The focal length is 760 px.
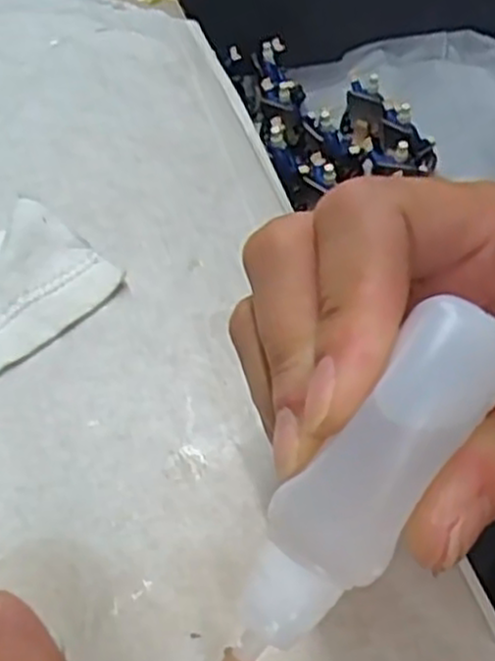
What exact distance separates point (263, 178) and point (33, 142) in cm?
8.7

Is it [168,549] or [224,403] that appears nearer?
[168,549]

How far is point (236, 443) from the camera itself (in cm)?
19.7

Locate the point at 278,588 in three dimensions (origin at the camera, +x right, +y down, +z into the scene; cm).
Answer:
(0.5, 4.5, 12.8)

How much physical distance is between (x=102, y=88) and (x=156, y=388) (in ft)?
0.518

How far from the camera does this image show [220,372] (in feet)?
0.702

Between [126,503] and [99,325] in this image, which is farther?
[99,325]

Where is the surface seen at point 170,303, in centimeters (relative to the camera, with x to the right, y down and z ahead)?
(-2.4, -0.7, 23.2)

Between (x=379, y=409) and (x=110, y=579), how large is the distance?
0.270ft

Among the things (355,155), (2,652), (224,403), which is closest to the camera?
(2,652)

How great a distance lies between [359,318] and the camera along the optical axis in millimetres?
130

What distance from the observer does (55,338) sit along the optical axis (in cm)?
22.1

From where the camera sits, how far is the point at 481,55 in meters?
0.816

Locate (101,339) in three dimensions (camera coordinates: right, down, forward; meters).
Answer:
(-0.043, 0.003, 0.222)

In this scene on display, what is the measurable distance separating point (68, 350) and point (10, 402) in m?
0.023

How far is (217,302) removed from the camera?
233mm

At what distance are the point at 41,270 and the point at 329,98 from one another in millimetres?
597

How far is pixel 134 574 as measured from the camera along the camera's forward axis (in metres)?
0.169

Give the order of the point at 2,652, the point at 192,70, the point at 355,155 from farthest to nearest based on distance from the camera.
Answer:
the point at 355,155 > the point at 192,70 > the point at 2,652

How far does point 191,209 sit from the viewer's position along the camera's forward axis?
0.261 meters

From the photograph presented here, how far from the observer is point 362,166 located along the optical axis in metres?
0.675

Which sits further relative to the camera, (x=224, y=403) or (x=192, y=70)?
(x=192, y=70)

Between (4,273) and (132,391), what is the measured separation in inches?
2.33
